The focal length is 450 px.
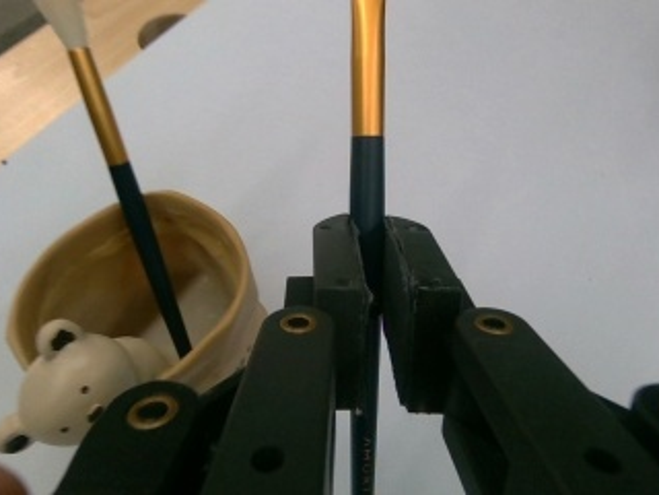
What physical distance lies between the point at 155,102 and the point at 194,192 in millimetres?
75

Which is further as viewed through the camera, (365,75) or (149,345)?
(149,345)

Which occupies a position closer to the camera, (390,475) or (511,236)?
(390,475)

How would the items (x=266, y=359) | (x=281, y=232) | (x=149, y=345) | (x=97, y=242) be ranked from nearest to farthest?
(x=266, y=359) < (x=149, y=345) < (x=97, y=242) < (x=281, y=232)

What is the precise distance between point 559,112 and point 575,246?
0.320 feet

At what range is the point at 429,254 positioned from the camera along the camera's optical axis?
8.3cm

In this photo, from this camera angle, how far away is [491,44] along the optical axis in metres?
0.315

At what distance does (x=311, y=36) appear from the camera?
1.020 feet

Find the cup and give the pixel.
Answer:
(134, 279)

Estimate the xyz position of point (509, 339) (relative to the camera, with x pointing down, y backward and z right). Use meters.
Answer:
(0.014, -0.067, 0.027)

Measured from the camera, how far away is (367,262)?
9.1cm

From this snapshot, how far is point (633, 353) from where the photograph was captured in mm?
220

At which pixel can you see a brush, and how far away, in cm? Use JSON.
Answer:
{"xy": [365, 155], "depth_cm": 8.9}

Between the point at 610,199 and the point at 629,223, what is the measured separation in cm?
1.7

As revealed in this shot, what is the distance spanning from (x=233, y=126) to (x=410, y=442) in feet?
0.656

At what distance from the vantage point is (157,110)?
275mm

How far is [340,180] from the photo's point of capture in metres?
0.258

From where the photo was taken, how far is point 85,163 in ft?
0.835

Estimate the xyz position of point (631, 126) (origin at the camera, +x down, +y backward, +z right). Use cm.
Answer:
(-7.7, -28.7, 19.3)
